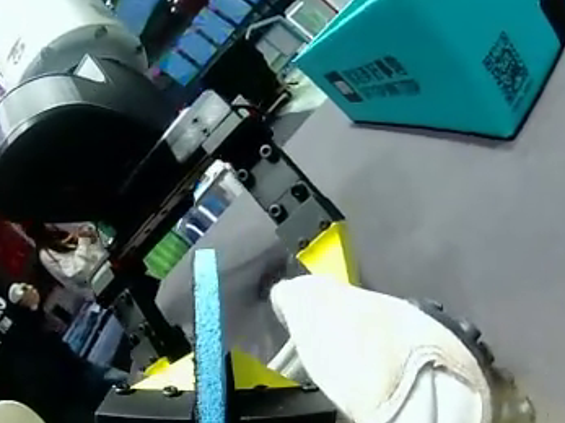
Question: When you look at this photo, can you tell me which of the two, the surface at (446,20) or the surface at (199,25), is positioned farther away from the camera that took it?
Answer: The surface at (199,25).

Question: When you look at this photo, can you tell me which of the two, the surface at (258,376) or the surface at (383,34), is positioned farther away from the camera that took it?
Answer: The surface at (383,34).

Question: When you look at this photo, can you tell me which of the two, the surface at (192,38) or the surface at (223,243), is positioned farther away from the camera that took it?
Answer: The surface at (192,38).

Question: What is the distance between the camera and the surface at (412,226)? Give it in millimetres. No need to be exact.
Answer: 263 millimetres.

